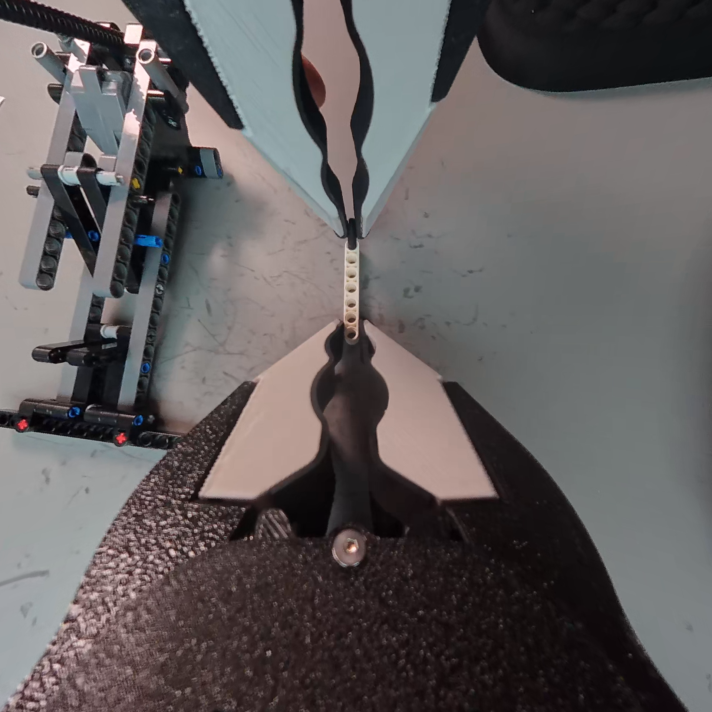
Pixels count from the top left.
Range to the surface at x=319, y=271, in cm? A rough figure will do. Reply in plain English. -> 16 cm.
What is the depth value of the surface at x=33, y=448, in cm? A rough figure will do. Reply in plain English. -> Roughly 15 cm from the viewpoint.
Between the surface at x=329, y=71 and the surface at x=547, y=340, how far is it, in cm? A rough figure will do. Reply in plain English. -> Looks like 21 cm.
How far into the scene is the surface at x=692, y=392, counting from the camera, in cm? A rough figure will do. Reply in plain English. -> Looks like 14 cm.
Estimate depth: the surface at x=268, y=470. [cm] A rough figure will do. Reply in plain English. -> About 7 cm.
Give me the range from the camera to the surface at x=547, y=340. [cm] A rough figure will do. Reply in plain English. -> That's 15 cm.
I want to know how far the surface at x=329, y=71 is from the camera. [cm] A rough figure will do. Reply in plain English. -> About 19 cm.
Please tell me the depth of the surface at x=442, y=193 as seen from the camera. [cm] A rough figure will do. Reply in plain English. -> 17 cm or so.
